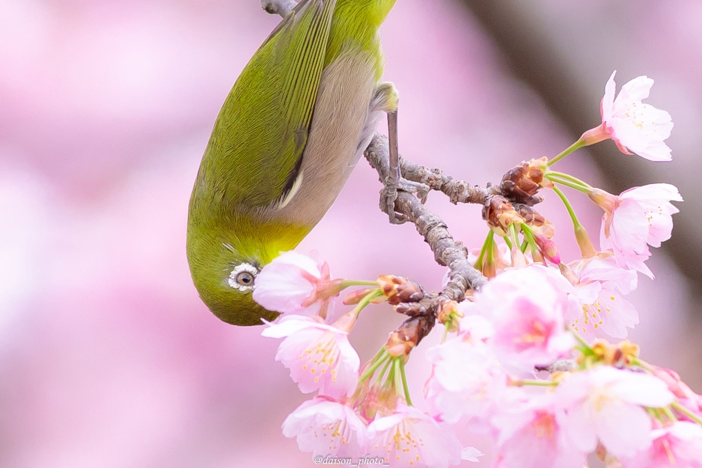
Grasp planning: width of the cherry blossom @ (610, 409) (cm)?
2.3 centimetres.
